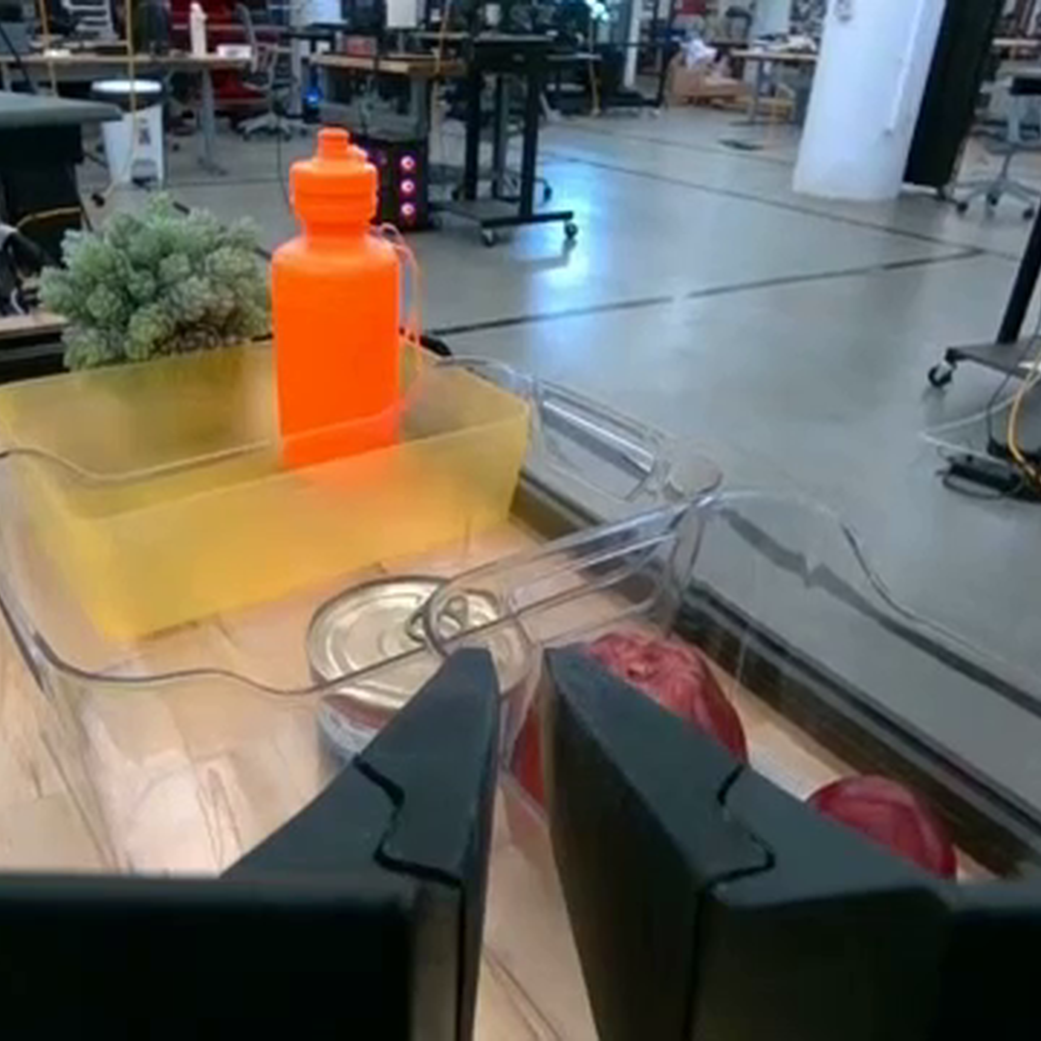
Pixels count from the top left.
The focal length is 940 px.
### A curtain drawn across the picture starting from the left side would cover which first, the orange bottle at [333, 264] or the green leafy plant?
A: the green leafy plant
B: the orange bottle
A

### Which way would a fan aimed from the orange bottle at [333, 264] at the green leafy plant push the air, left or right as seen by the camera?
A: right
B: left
B

